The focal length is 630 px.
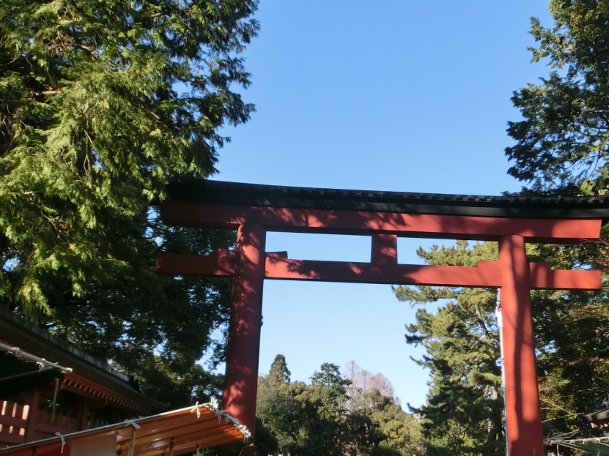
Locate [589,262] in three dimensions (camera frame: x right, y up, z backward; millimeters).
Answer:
(6995, -845, -14873)

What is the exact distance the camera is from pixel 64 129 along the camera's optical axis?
24.4 ft

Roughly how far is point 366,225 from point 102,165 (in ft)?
14.9

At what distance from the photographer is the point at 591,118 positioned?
20148 mm

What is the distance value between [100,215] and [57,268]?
1215mm

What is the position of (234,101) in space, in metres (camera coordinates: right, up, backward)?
(-1.18, 2.17, -11.01)

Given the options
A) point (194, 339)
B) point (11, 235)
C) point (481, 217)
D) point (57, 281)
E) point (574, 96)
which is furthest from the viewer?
point (574, 96)

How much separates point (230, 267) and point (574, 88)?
15.1 metres

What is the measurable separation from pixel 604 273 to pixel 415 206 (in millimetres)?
5230

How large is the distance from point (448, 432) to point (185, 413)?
85.0 ft

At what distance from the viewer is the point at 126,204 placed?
7.98 m

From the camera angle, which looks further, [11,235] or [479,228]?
[479,228]

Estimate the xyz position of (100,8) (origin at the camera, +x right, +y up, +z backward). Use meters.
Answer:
(-2.64, 2.85, -8.50)

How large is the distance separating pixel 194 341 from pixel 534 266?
7586 mm

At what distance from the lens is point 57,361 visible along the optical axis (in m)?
5.35

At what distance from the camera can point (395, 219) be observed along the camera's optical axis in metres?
10.8

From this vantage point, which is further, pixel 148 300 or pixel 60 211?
pixel 148 300

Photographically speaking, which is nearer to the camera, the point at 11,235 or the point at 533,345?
the point at 11,235

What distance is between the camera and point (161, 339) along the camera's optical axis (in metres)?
13.8

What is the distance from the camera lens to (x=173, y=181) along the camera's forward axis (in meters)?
10.2

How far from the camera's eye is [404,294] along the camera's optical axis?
2917 cm

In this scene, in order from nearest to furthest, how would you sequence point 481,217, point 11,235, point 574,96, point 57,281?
point 11,235 < point 57,281 < point 481,217 < point 574,96

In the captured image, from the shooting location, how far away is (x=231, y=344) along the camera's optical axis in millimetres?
10048
